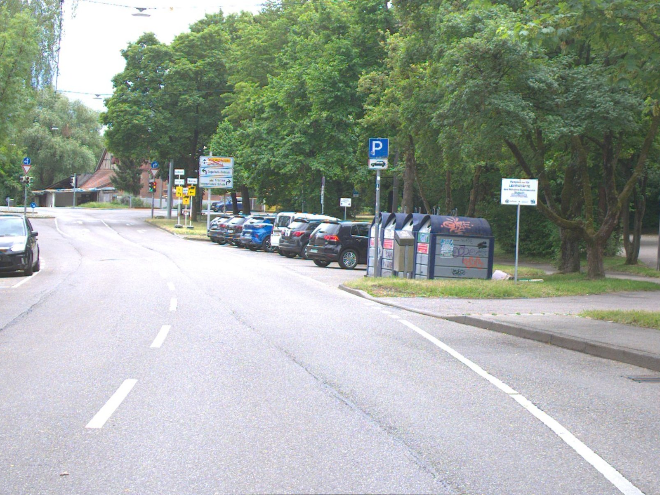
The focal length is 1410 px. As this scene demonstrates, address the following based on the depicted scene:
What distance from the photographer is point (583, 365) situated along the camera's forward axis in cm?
1481

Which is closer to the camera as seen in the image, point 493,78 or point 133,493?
point 133,493

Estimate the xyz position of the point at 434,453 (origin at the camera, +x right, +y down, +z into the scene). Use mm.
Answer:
(689, 1347, 9314)

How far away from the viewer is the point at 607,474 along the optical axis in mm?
8606

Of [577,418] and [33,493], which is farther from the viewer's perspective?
[577,418]

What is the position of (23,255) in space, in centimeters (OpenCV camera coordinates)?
(-773, 21, 3567)

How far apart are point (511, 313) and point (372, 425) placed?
1110cm

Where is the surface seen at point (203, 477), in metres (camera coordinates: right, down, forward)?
(-0.76, 1.36, 8.43)

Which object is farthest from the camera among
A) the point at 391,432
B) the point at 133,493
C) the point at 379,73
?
the point at 379,73

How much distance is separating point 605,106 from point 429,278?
5671mm

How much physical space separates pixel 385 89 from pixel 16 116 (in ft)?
54.5

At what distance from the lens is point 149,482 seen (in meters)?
8.31

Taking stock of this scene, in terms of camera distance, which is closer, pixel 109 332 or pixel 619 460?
pixel 619 460

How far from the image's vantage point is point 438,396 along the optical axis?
1231 cm

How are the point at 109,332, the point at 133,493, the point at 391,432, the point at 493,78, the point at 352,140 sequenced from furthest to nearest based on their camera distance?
the point at 352,140, the point at 493,78, the point at 109,332, the point at 391,432, the point at 133,493

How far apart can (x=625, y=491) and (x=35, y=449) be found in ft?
12.7

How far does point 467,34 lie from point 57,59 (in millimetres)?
36560

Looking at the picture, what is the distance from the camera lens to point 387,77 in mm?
49872

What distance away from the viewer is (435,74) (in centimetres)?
3805

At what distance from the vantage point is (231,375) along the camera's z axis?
13774 mm

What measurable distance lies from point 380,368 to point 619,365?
2.58 m

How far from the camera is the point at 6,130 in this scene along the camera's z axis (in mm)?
56412

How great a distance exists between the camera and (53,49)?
204 ft
